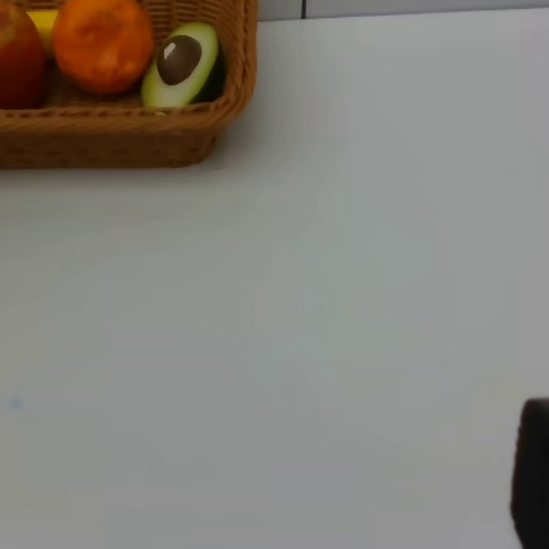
1. Give me the depth of the tan basket located at (80, 129).
[1] 49.0 cm
[2] 26.6 cm
[3] 90.4 cm
[4] 166.7 cm
[1]
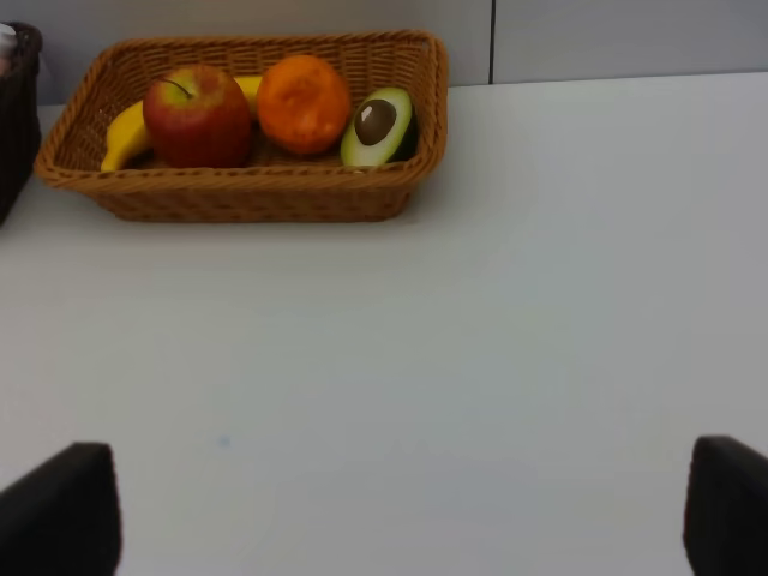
2. Give me the depth of the tan basket located at (281, 186).
[1] 72.3 cm
[2] 106.7 cm
[3] 49.1 cm
[4] 157.3 cm
[3]
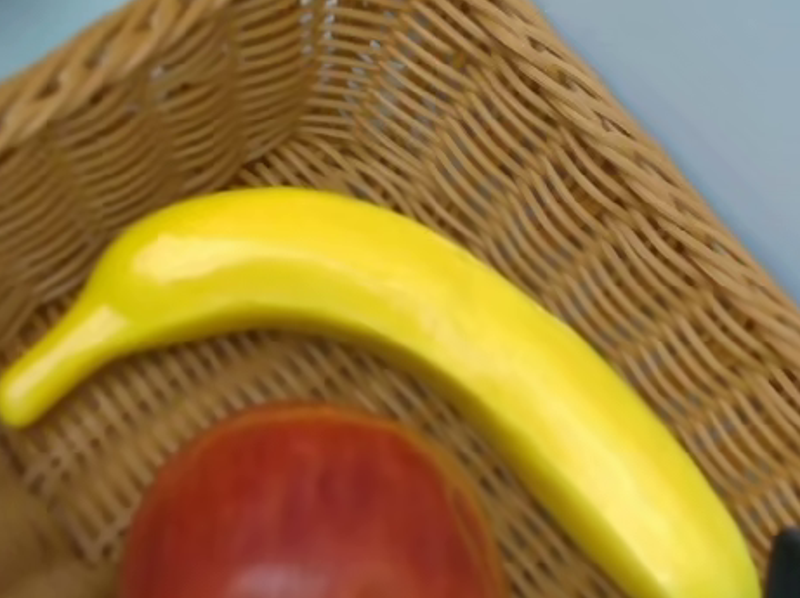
3. Give me the depth of the apple.
[1] 54.5 cm
[2] 9.8 cm
[3] 17.4 cm
[4] 30.8 cm
[3]
